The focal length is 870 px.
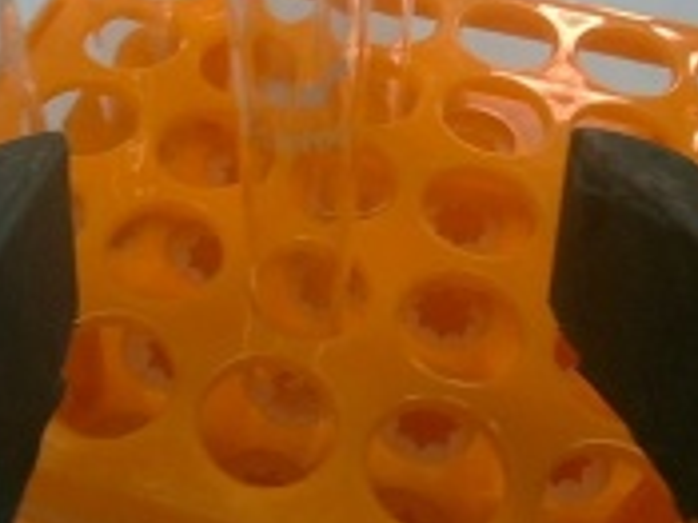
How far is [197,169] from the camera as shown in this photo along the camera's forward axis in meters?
0.142

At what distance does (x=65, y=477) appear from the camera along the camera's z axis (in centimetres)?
10.8

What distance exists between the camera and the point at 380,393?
0.392ft

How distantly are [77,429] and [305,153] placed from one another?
4.9cm

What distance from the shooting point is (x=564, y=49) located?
16.8 cm

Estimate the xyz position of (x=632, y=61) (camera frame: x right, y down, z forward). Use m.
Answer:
(0.055, -0.039, 0.174)

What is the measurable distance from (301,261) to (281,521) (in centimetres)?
3.4

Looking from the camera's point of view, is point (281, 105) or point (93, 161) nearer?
point (281, 105)

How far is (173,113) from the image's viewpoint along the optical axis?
0.147 m

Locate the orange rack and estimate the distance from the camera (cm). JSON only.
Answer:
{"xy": [528, 385], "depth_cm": 12.3}

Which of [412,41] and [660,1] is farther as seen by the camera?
[660,1]

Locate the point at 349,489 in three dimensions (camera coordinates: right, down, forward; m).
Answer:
(0.000, 0.028, 0.111)

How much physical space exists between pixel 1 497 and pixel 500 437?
67 millimetres

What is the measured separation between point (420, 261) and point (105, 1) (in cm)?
7.9

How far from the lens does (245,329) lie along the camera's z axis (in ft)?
0.404

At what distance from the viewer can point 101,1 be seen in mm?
159

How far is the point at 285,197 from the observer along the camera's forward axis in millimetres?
108

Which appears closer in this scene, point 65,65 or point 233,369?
point 233,369
